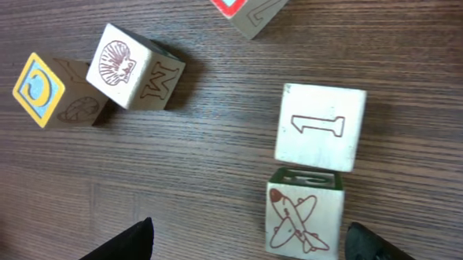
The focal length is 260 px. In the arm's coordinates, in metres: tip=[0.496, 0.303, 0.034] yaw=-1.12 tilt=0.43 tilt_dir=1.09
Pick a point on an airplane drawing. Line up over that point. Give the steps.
Airplane drawing: at (295, 217)
Going straight down, the gripper lands at: (270, 200)
Error right in the picture ≈ 0.016 m
Error up in the picture ≈ 0.004 m
Picture right, in the arm's axes = (cos(yaw), sin(yaw)) = (cos(-1.12), sin(-1.12)) = (0.436, -0.900)
Picture up, in the arm's axes = (-sin(yaw), cos(yaw)) = (0.900, 0.436)
Move = error right · picture right + error up · picture up = 0.016 · (0.436, -0.900) + 0.004 · (0.900, 0.436) = (0.011, -0.013) m
New position = tip + move = (0.496, 0.303) + (0.011, -0.013) = (0.507, 0.290) m
Distance to move = √(0.011² + (-0.013)²) = 0.017 m
Lined up before moving (within 0.02 m)? 0.017 < 0.02, so yes
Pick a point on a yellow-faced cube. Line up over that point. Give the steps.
Yellow-faced cube: at (43, 89)
Going straight down, the gripper lands at: (270, 200)
Error right in the picture ≈ -0.114 m
Error up in the picture ≈ 0.056 m
Picture right, in the arm's axes = (cos(yaw), sin(yaw)) = (cos(-1.12), sin(-1.12)) = (0.436, -0.900)
Picture up, in the arm's axes = (-sin(yaw), cos(yaw)) = (0.900, 0.436)
Move = error right · picture right + error up · picture up = -0.114 · (0.436, -0.900) + 0.056 · (0.900, 0.436) = (0.001, 0.127) m
New position = tip + move = (0.496, 0.303) + (0.001, 0.127) = (0.497, 0.430) m
Distance to move = √(0.001² + 0.127²) = 0.127 m
Lined up before moving (within 0.02 m)? 0.127 ≥ 0.02, so no
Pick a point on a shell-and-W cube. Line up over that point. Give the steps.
Shell-and-W cube: at (134, 67)
Going straight down, the gripper lands at: (270, 200)
Error right in the picture ≈ -0.056 m
Error up in the picture ≈ 0.065 m
Picture right, in the arm's axes = (cos(yaw), sin(yaw)) = (cos(-1.12), sin(-1.12)) = (0.436, -0.900)
Picture up, in the arm's axes = (-sin(yaw), cos(yaw)) = (0.900, 0.436)
Move = error right · picture right + error up · picture up = -0.056 · (0.436, -0.900) + 0.065 · (0.900, 0.436) = (0.034, 0.079) m
New position = tip + move = (0.496, 0.303) + (0.034, 0.079) = (0.530, 0.382) m
Distance to move = √(0.034² + 0.079²) = 0.086 m
Lined up before moving (within 0.02 m)? 0.086 ≥ 0.02, so no
